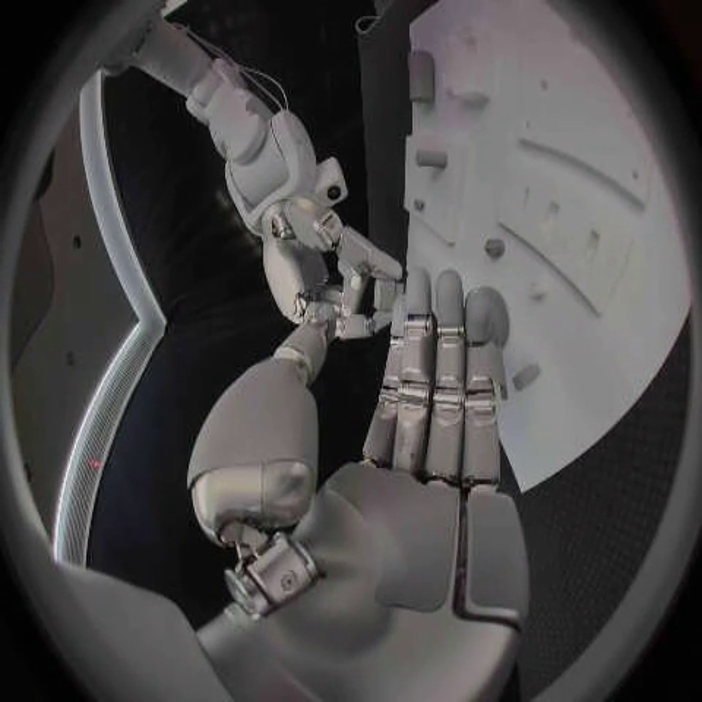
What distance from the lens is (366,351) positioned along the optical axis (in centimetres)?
85.3

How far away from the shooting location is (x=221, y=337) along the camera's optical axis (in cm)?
105.0

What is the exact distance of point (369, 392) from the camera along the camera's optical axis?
2.452 feet

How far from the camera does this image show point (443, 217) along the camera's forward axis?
8.59 inches

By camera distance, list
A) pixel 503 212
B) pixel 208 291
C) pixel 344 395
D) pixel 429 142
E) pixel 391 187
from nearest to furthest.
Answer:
pixel 503 212, pixel 429 142, pixel 391 187, pixel 344 395, pixel 208 291

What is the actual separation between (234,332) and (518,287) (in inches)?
49.58

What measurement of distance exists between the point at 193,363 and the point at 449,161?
1.341m

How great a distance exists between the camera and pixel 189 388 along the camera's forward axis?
0.845m

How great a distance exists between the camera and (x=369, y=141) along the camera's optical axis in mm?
440

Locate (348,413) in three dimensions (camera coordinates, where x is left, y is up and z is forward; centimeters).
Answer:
(2.2, -18.0, 70.3)

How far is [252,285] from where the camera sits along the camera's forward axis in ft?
4.169

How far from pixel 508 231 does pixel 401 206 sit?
0.921 feet

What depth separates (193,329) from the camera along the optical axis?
45.26 inches

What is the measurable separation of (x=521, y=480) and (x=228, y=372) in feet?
3.601

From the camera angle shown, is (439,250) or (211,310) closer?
(439,250)

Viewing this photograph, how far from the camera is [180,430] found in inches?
27.55

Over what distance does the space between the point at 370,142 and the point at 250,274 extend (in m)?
1.093

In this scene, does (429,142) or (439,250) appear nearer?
(429,142)

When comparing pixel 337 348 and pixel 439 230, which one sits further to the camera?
pixel 337 348

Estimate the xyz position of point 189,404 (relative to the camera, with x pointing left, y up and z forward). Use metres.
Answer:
(0.838, -0.218, 0.788)

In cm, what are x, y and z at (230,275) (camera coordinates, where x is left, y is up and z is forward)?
(86.9, 42.0, 119.4)

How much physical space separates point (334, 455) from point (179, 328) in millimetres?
1489

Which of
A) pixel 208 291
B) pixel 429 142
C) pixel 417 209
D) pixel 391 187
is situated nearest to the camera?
pixel 429 142
